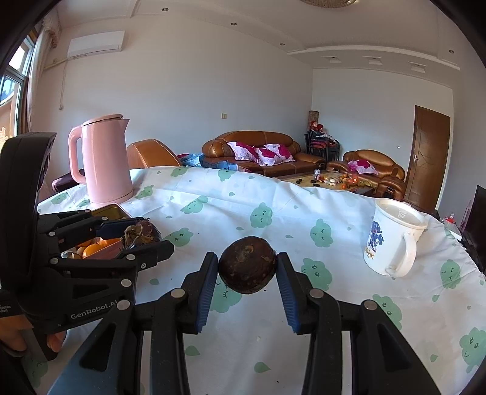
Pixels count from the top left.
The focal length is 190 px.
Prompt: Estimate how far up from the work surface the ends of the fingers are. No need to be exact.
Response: 84mm.

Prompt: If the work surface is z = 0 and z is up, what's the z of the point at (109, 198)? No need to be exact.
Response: 16mm.

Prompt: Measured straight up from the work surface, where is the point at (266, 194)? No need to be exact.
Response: 34mm.

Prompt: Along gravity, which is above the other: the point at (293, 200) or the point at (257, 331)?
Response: The point at (293, 200).

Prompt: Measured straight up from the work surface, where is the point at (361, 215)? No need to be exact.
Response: 37mm.

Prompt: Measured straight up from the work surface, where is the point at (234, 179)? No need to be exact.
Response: 50mm.

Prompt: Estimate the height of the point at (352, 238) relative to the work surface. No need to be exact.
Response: 0mm.

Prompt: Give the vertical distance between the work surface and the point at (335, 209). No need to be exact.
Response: 36mm.

